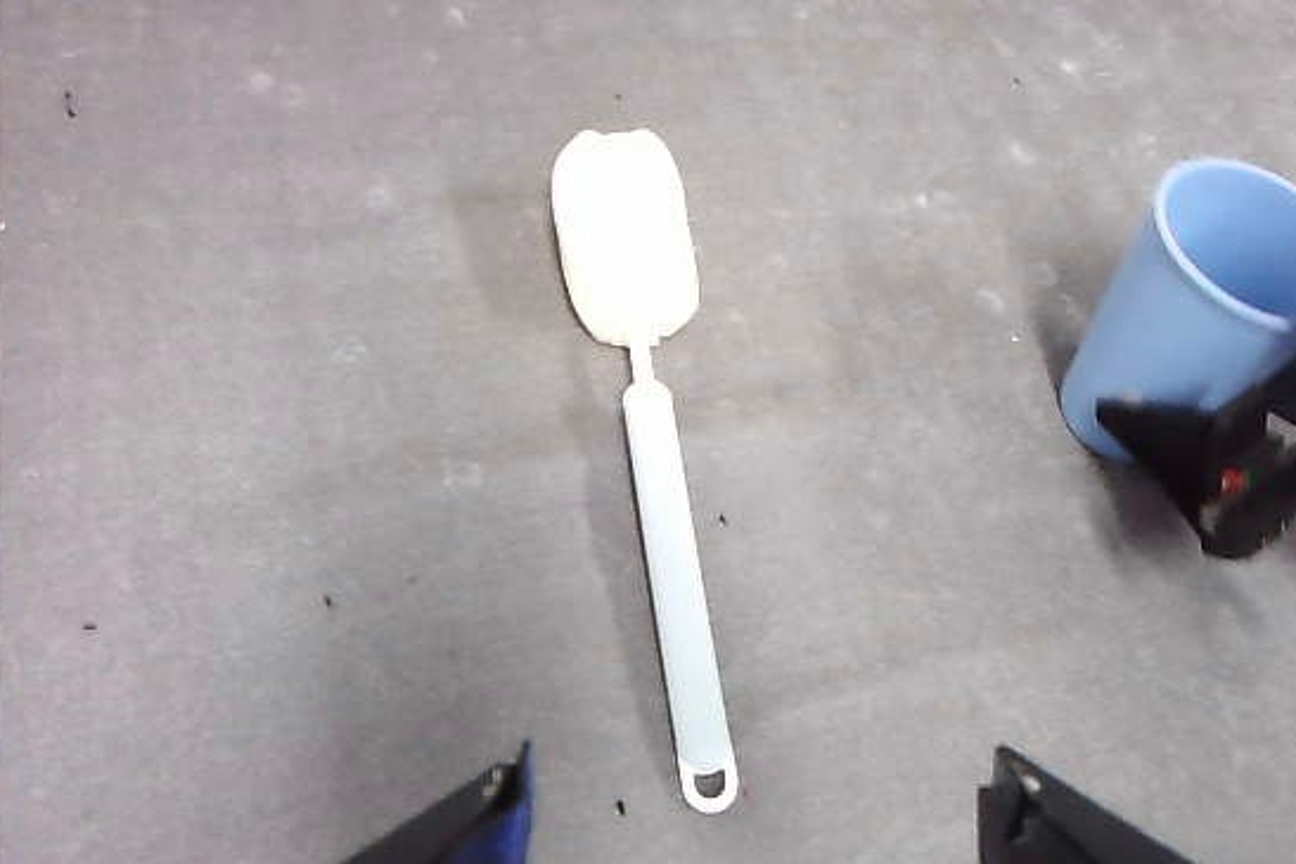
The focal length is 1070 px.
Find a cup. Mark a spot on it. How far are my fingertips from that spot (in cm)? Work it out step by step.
Where the fingertips would meet: pixel (761, 786), depth ≈ 13.3 cm
Cup: pixel (1221, 247), depth ≈ 42.7 cm
Forward = object depth − fingertip depth = 42.7 − 13.3 = 29.4 cm
Right of the fingertips ≈ 18.1 cm
Down from the fingertips ≈ -15.4 cm
Straight-line distance = √(forward² + right² + down²) = √(29.4² + 18.1² + (-15.4)²) = 37.8 cm
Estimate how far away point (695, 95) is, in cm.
54.7
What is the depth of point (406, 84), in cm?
50.7
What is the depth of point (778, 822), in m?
0.369
